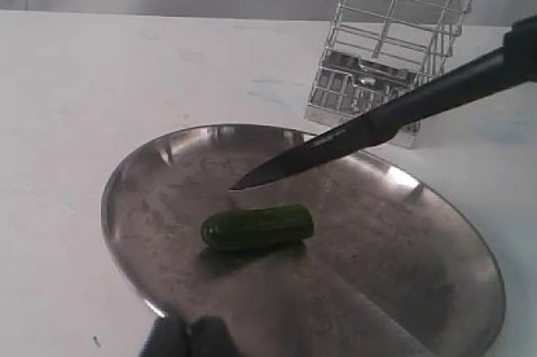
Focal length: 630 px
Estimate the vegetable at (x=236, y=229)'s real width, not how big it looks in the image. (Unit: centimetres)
around 2.4 cm

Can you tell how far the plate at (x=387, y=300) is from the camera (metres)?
around 0.389 m

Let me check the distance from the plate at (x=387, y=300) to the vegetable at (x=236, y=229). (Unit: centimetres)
around 10.1 cm

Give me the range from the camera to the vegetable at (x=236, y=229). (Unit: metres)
around 0.393 m

